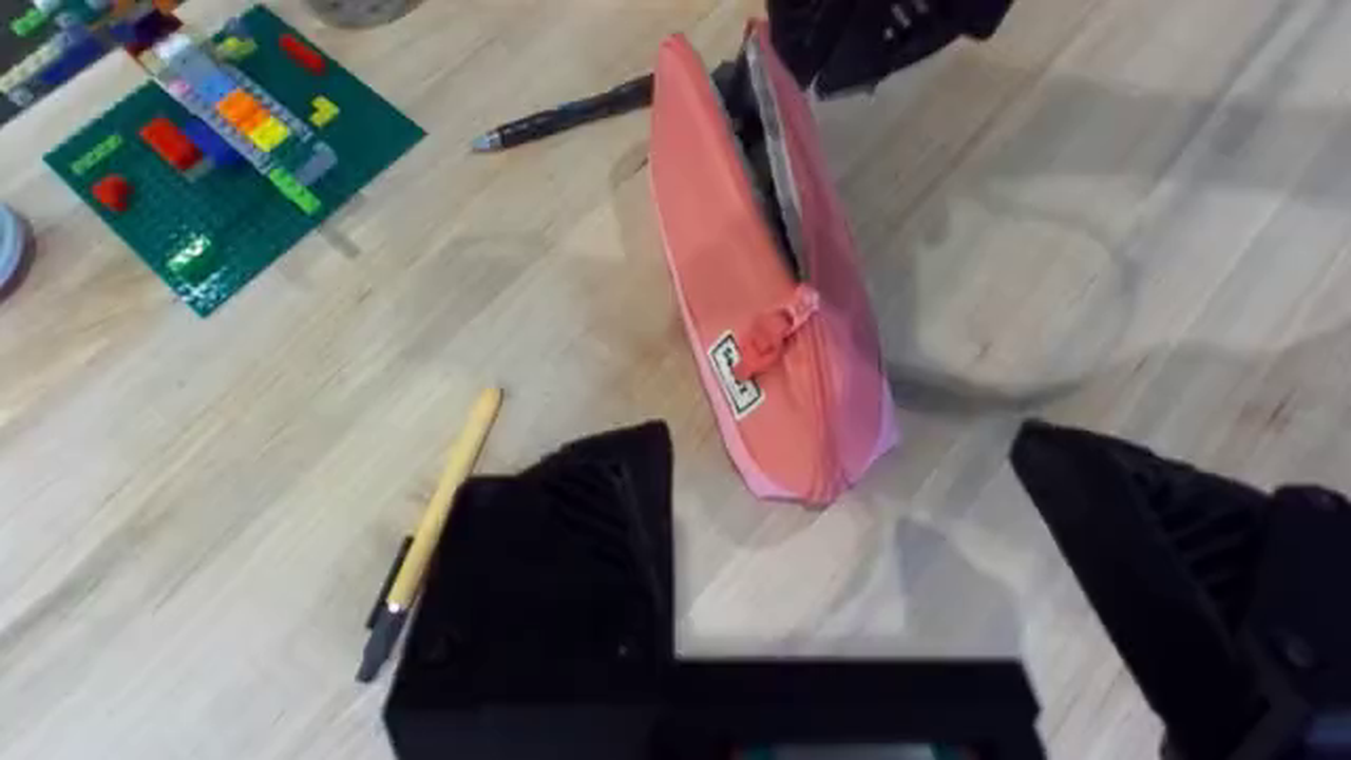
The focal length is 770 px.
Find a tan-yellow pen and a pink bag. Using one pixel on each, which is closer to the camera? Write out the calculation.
Tan-yellow pen: at (467, 446), depth: about 37.2 cm
Pink bag: at (771, 296), depth: about 30.5 cm
Compare the depths: 30.5 < 37.2
Closer to the camera: pink bag
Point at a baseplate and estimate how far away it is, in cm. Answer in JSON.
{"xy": [222, 214], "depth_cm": 43.0}
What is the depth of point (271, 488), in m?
0.37
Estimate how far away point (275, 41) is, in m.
0.48
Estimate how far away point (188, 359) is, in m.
0.40
